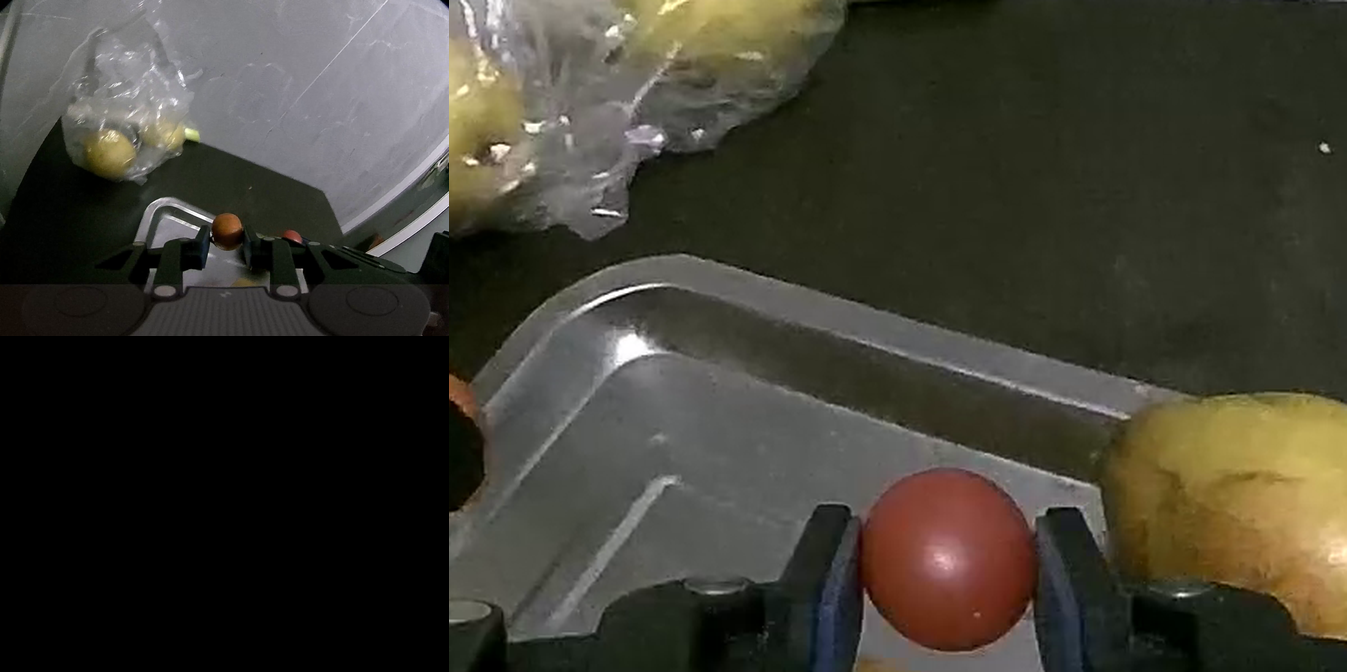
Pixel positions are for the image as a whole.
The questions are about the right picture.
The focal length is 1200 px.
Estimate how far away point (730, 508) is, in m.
0.252
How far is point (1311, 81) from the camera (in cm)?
34.4
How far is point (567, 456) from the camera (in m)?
0.267
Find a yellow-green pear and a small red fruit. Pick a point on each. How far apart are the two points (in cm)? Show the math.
Yellow-green pear: pixel (1285, 511), depth ≈ 17.8 cm
Small red fruit: pixel (946, 559), depth ≈ 13.2 cm
Gap in the image plane ≈ 5.3 cm
Depth gap = 17.8 - 13.2 = 4.6 cm
Straight-line distance = sqrt(gap in the image plane^2 + depth gap^2) = sqrt(5.3^2 + 4.6^2) = 7.0 cm
